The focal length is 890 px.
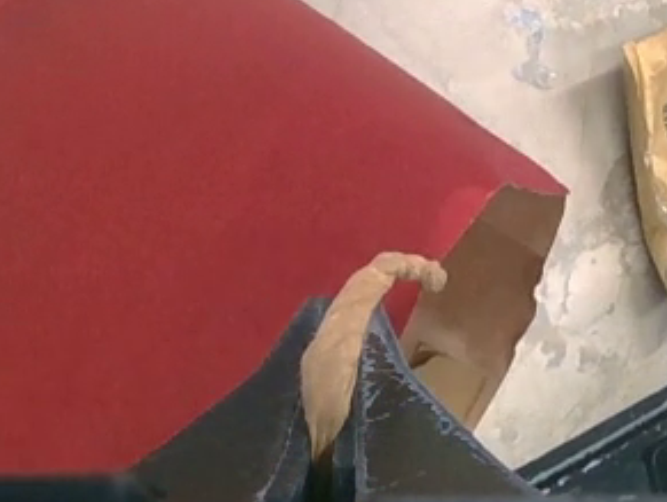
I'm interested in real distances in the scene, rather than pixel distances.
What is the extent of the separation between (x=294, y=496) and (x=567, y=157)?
1.864 feet

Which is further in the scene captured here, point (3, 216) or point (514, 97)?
point (514, 97)

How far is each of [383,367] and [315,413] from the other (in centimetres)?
1.6

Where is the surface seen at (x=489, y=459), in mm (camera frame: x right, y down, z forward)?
(14, 18, 81)

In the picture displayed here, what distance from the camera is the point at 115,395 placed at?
21.9cm

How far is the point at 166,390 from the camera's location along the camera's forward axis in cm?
21.4

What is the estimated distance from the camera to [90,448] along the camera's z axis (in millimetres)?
215

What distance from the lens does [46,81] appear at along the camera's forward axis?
0.894ft

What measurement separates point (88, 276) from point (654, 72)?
467mm

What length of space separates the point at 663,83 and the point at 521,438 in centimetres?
26.1

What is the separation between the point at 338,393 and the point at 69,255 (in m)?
0.16

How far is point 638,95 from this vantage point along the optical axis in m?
0.58

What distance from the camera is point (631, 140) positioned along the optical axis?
2.095 ft

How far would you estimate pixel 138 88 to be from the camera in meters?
0.26

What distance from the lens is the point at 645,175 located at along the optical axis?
59.8 centimetres

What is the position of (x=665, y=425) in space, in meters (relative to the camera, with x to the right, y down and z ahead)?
(0.241, 0.126, 0.644)

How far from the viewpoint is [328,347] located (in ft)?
0.39

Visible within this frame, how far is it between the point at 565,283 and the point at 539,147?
95 millimetres

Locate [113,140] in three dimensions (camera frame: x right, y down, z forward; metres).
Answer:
(-0.062, -0.031, 0.255)
